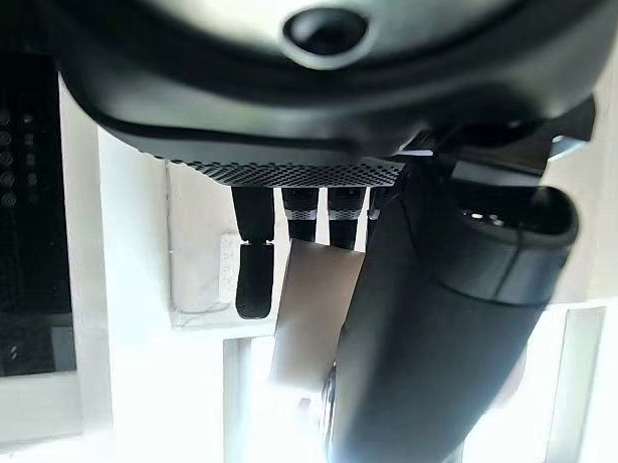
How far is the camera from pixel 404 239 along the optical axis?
64 millimetres

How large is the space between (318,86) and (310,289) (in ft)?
0.322

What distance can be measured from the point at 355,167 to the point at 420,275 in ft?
0.140

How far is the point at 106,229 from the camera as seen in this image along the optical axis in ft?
1.351

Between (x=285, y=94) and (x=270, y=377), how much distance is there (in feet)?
0.361

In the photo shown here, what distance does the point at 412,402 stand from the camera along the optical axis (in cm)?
7.0

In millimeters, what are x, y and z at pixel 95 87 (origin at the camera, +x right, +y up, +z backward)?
(-36, 24, -55)

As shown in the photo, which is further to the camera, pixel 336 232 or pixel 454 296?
pixel 336 232

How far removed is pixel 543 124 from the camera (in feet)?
0.179

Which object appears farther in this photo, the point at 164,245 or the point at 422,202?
the point at 164,245

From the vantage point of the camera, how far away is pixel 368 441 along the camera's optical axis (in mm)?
78

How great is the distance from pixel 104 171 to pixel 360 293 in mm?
447

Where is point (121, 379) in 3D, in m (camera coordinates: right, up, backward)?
(-0.266, -0.211, -0.442)

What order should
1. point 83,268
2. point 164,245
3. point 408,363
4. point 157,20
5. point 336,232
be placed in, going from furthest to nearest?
point 164,245 > point 83,268 > point 336,232 > point 408,363 > point 157,20

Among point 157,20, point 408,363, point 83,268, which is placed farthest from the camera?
point 83,268

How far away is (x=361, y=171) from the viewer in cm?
9.9

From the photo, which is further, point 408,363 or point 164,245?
point 164,245

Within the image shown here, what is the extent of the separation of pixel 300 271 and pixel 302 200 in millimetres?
39

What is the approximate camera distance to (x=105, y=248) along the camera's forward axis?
1.343ft

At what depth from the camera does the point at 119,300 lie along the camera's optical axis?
43.7 cm

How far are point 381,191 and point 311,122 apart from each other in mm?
84

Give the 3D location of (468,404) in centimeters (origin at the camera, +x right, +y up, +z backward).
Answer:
(3.6, -3.9, -6.6)

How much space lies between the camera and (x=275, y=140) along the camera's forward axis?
0.201ft
